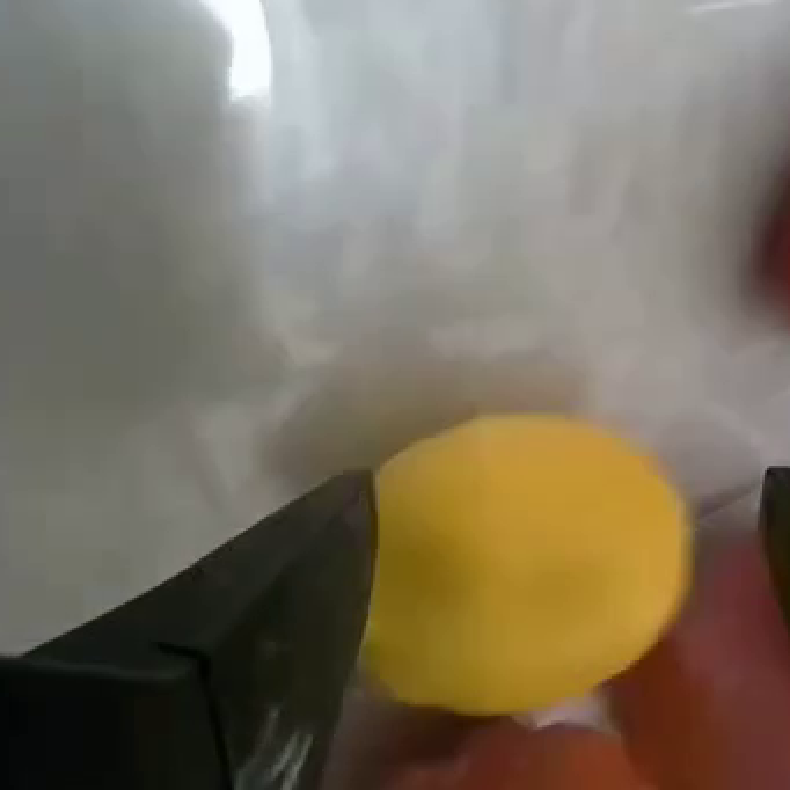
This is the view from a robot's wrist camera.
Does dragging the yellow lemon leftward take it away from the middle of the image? no
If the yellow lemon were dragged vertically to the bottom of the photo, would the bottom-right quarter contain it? yes
